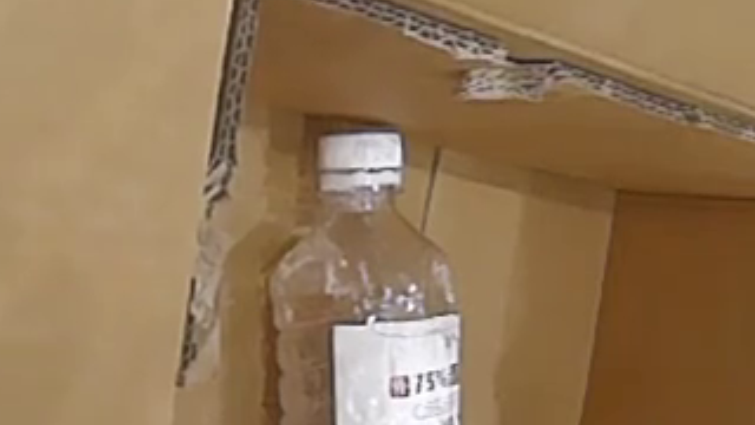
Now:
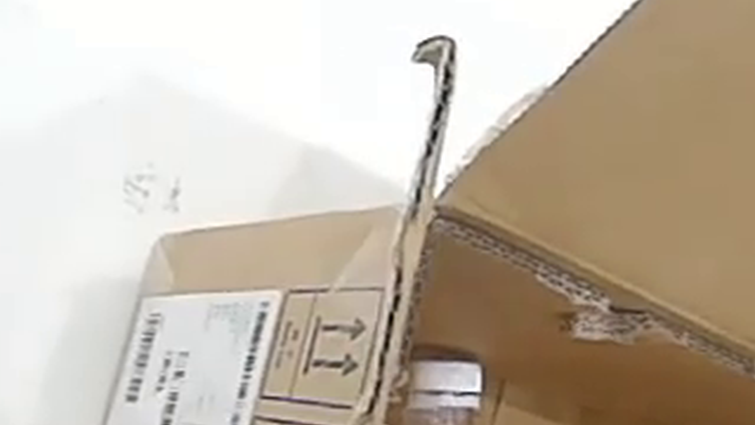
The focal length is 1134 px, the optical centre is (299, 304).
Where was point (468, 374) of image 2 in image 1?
[384, 145]
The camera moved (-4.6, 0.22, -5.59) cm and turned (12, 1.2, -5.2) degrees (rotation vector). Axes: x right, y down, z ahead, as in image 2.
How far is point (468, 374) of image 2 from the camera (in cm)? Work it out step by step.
In image 1: (384, 145)
Lens distortion: small
Corrected for the turn = (384, 145) rotated by (-12, -1.2, 5.2) degrees = (363, 391)
Parallax in x = 363 - 468 = -105 px
Pixels from centre = 363 - 299 = 64 px
Depth = (focal length · move right - pixels from centre · move ahead) / parallax = (1134 · (-4.6) - 64 · (-5.59)) / (-105) = (-5216.4 - (-357.76)) / (-105) = -4858.64 / (-105) = 46.3 cm
